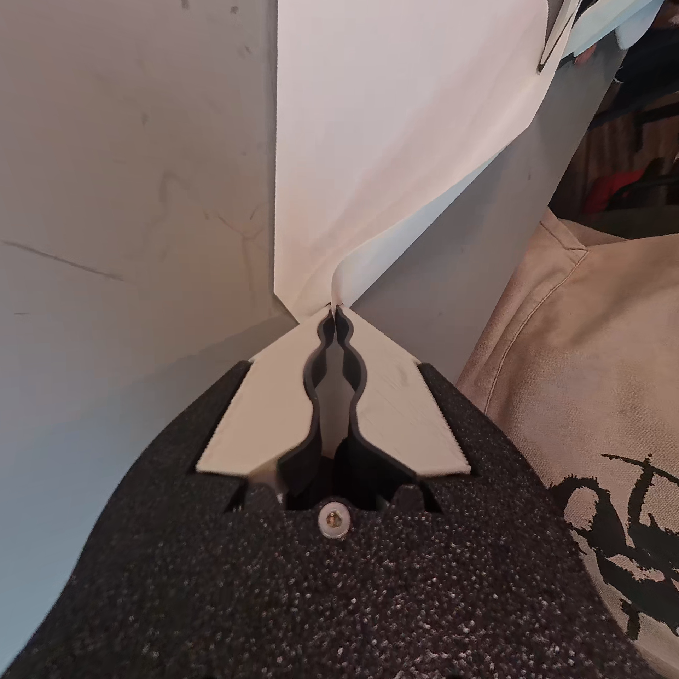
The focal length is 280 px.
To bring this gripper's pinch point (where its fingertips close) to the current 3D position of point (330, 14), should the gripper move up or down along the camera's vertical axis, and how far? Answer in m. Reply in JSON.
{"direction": "up", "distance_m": 0.123}

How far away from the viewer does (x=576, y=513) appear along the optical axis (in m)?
0.216

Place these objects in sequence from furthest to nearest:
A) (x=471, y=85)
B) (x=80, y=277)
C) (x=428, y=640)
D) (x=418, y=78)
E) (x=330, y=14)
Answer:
(x=471, y=85) → (x=418, y=78) → (x=330, y=14) → (x=80, y=277) → (x=428, y=640)

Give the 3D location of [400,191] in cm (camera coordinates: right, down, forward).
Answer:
(3.5, -8.5, 16.5)

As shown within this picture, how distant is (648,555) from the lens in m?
0.189

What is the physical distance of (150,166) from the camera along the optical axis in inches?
3.84

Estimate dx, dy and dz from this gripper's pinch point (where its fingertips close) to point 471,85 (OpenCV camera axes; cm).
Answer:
(8.2, -14.5, 2.6)

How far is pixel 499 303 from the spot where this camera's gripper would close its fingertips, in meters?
0.207

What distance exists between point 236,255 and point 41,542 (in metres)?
0.127

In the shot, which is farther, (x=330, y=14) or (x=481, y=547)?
(x=330, y=14)

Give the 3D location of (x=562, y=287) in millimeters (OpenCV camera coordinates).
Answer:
(227, -53, 290)

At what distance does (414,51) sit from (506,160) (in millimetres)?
115

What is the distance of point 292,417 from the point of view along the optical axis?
0.077 m

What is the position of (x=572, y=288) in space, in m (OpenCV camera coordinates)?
(0.234, -0.051, 0.285)

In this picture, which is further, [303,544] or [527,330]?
[527,330]

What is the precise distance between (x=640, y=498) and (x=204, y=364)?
0.294 m

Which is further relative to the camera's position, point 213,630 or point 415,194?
point 415,194

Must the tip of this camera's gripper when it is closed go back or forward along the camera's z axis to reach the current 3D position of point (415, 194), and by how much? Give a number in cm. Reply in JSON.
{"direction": "forward", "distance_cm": 1.9}

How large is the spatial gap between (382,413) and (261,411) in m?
0.033

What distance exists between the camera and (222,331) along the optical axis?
12.4cm

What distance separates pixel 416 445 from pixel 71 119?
13.5 cm

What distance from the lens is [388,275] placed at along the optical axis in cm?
17.4

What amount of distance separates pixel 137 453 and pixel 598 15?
36.7 cm

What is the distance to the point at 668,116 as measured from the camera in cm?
219.2

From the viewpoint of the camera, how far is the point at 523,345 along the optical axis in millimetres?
272

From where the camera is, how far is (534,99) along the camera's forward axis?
8.66 inches

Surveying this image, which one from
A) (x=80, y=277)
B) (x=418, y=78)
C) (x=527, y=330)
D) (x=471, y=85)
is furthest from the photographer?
(x=527, y=330)
